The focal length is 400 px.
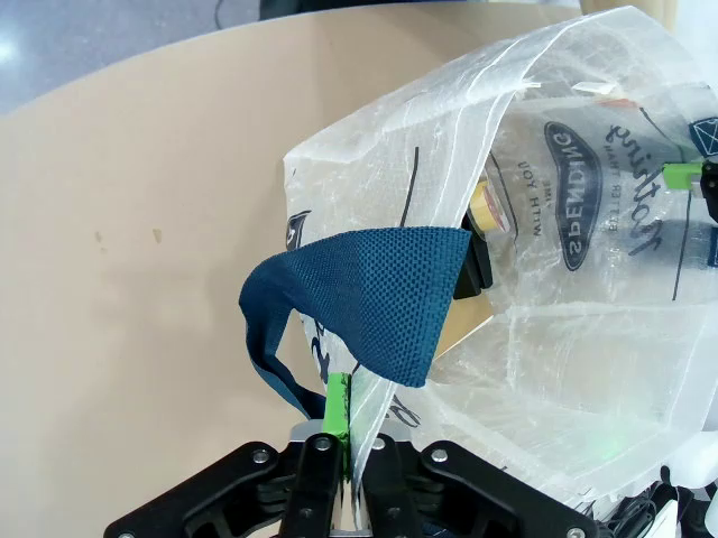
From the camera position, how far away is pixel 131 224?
0.330 metres

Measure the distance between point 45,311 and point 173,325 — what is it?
13.7 cm

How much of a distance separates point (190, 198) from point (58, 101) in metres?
0.196

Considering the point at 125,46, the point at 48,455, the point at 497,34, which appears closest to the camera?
the point at 48,455

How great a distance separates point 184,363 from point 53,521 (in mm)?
253

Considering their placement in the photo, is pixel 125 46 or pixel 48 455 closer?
pixel 48 455

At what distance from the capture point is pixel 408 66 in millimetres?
411

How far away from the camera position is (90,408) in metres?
0.313

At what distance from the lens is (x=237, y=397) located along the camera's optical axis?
1.178ft

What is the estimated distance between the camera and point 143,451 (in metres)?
0.328

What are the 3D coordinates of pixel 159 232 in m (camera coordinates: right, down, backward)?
(-0.191, -0.054, -0.339)

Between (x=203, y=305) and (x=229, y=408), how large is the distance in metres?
0.100

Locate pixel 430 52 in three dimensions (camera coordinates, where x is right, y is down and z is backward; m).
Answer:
(0.075, -0.284, -0.420)

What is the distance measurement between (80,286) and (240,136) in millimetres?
212

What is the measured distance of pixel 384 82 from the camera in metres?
0.402

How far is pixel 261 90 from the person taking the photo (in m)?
0.364

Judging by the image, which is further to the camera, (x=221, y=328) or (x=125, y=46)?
(x=125, y=46)

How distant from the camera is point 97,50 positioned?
0.991m

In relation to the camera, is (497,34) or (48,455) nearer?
(48,455)

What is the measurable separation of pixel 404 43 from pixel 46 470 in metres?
0.612

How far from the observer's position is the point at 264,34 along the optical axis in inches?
14.25

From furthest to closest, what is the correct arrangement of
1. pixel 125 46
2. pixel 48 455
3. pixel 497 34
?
1. pixel 125 46
2. pixel 497 34
3. pixel 48 455

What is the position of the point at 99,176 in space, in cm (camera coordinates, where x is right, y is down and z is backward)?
(-25.6, -10.9, -31.8)
